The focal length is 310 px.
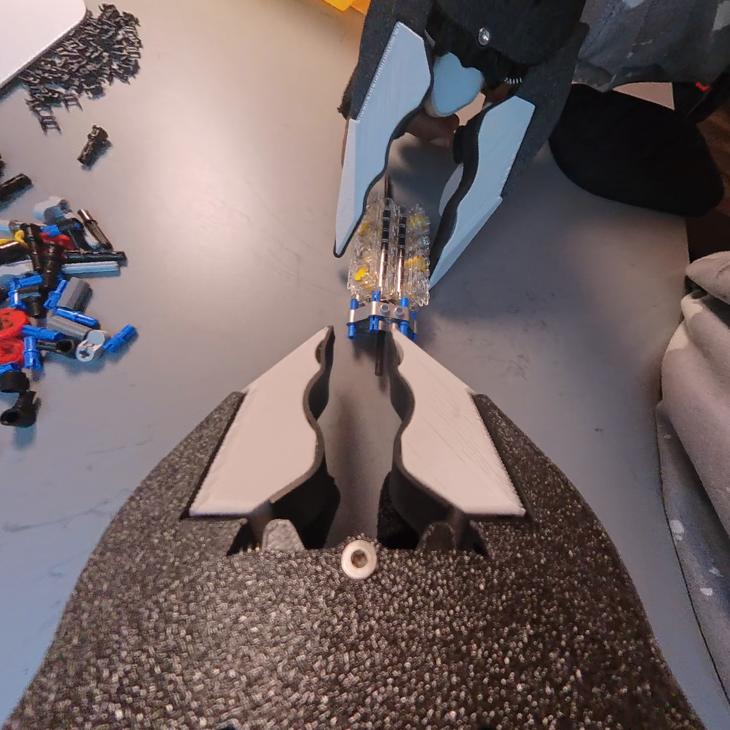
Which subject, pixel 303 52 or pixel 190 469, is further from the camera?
pixel 303 52

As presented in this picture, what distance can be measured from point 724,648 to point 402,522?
0.613ft

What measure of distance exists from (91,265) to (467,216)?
0.657 ft

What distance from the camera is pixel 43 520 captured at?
4.96 inches

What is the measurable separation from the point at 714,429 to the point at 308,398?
225 millimetres

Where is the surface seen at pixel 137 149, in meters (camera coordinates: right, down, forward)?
(-0.139, -0.131, 0.187)

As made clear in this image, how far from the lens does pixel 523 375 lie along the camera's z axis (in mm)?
201

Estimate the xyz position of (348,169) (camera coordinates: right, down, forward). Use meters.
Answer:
(-0.009, -0.103, 0.161)

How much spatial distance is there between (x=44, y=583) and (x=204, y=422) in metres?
0.113

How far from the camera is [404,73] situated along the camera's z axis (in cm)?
14.3

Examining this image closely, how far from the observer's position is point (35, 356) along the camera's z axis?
5.47 inches

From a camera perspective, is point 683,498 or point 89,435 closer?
point 89,435

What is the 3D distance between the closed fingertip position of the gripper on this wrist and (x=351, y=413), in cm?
4.4

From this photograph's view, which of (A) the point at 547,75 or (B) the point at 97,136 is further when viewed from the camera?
(B) the point at 97,136

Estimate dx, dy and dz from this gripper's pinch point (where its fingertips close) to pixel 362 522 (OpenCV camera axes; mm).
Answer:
(-1, 93, 0)

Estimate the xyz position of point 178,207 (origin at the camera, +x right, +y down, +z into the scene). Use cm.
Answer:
(-11.1, -9.4, 18.2)

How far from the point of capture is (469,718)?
0.037 meters

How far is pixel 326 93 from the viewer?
0.785ft

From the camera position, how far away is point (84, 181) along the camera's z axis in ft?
0.569

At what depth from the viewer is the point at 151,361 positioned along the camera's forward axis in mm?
154

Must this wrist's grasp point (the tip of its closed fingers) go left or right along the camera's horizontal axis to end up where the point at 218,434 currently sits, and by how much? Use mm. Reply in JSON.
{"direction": "left", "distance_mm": 38}

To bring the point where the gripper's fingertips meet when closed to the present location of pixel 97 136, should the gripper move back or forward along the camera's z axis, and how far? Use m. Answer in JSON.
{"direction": "forward", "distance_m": 0.024}

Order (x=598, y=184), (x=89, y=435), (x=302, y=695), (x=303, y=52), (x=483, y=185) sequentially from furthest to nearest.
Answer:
(x=598, y=184) > (x=303, y=52) > (x=483, y=185) > (x=89, y=435) > (x=302, y=695)

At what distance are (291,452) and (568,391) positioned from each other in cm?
20.0

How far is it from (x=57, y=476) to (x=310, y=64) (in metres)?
0.322

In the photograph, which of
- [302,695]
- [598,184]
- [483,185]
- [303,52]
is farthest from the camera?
[598,184]

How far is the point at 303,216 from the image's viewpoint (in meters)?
0.200
